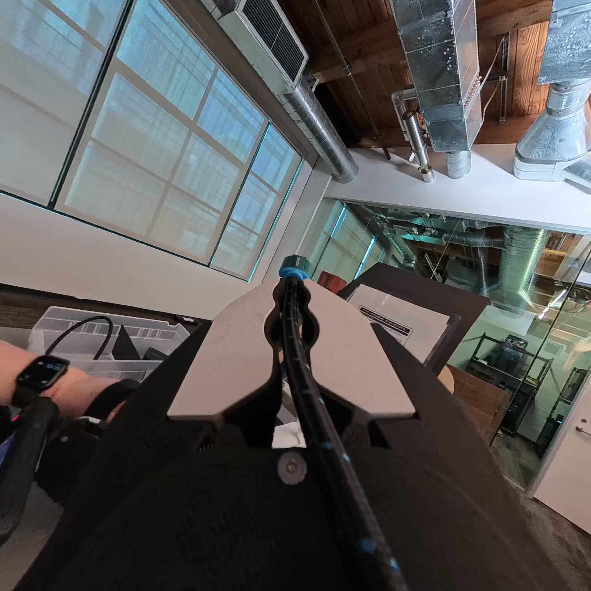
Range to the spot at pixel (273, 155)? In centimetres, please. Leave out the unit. 341.6
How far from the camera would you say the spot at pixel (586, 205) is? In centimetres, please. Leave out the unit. 200.9
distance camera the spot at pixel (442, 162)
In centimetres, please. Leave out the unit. 279.7
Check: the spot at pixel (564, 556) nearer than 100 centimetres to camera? No.
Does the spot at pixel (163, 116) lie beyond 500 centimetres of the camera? No.
